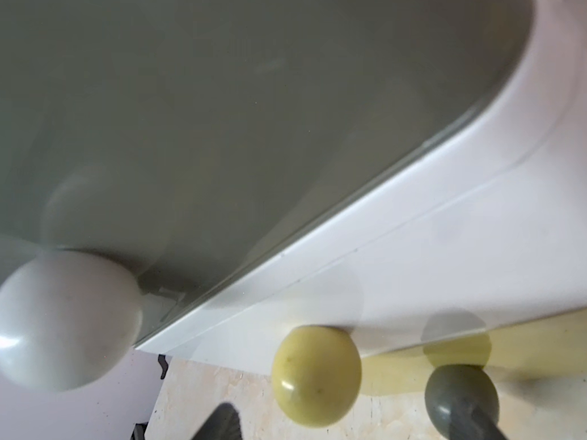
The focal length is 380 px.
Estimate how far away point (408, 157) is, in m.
0.052
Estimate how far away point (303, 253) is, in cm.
8.0
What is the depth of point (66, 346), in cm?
7.7
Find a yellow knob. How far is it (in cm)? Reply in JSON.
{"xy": [316, 361], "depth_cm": 11.4}
